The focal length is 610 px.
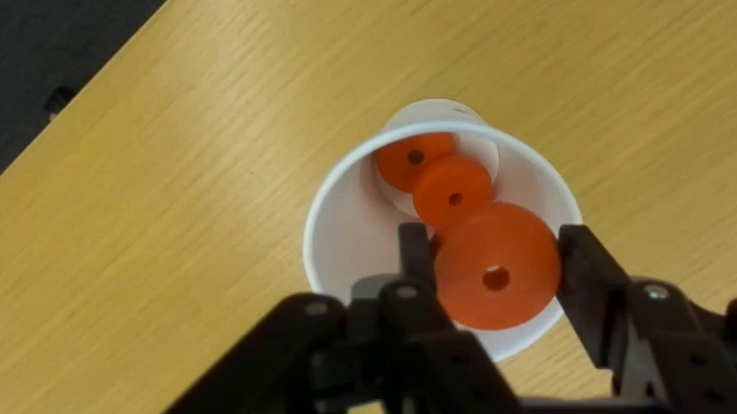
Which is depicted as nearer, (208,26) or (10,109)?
(208,26)

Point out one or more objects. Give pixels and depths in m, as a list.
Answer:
- table (682, 61): 0.267 m
- round orange block (500, 304): 0.160 m
- white cup (349, 236): 0.232 m

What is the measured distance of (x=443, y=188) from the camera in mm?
276

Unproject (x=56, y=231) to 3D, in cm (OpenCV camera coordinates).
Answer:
(-16.6, 1.2, 33.1)

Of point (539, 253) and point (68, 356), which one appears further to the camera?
point (68, 356)

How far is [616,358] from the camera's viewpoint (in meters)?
0.131

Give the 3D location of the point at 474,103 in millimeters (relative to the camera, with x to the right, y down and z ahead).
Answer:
(50, -49, 284)

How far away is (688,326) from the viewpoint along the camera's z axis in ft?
0.371

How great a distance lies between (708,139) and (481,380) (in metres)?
0.241

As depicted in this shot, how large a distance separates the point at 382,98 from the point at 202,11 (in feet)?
0.302

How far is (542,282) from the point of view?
0.518ft

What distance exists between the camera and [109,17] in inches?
42.24

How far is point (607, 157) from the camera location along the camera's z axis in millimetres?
288

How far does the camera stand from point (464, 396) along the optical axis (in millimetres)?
89

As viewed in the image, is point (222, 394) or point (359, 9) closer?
point (222, 394)

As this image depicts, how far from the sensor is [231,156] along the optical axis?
30.6cm

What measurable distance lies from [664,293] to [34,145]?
0.298 metres

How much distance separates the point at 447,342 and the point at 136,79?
24.5 centimetres
